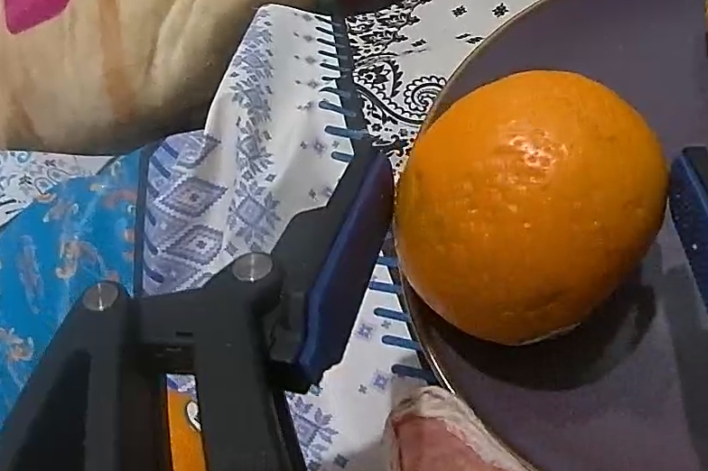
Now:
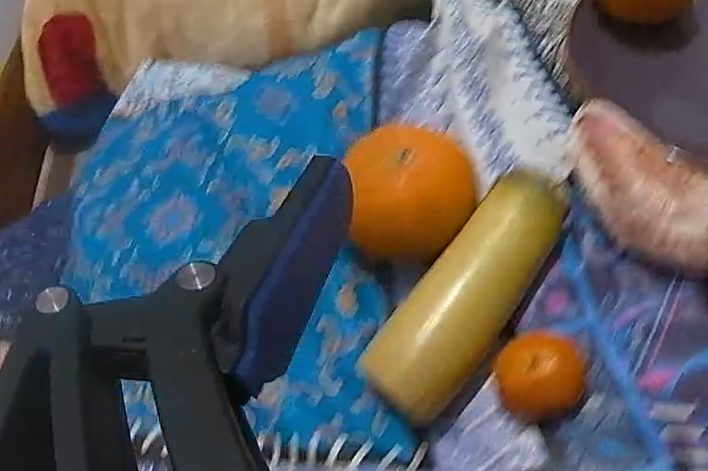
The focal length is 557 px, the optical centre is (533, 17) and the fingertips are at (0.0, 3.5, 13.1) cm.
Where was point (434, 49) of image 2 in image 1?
[210, 193]
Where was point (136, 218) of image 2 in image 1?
out of view
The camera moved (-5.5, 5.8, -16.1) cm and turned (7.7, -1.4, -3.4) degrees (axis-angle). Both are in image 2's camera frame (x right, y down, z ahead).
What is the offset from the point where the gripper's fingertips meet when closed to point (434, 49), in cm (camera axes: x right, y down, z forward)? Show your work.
Same point in image 1: (210, 193)
Lens distortion: too large to triangulate
Depth by eye ≈ 31.8 cm
Right of the camera = (x - centre x) · depth / focal length = (434 - 533) · 31.8 / 557 = -5.7 cm
Down from the camera = (y - centre y) · depth / focal length = (49 - 17) · 31.8 / 557 = 1.8 cm
From the fingertips = (right, down, depth) - fingertips = (-5.7, 1.8, 31.8) - (0.0, 3.5, 13.1) = (-5.7, -1.7, 18.7) cm
Would the fingertips close on that exact spot? no
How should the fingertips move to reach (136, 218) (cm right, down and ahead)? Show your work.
Same point in image 1: out of view, so can't triangulate
Depth by eye ≈ 23.2 cm
Right of the camera ≈ -21.7 cm
Down from the camera ≈ 11.0 cm
From the fingertips = (right, down, depth) - fingertips = (-21.7, 11.0, 23.2) - (0.0, 3.5, 13.1) = (-21.7, 7.5, 10.1) cm
Would the fingertips close on that exact spot? no
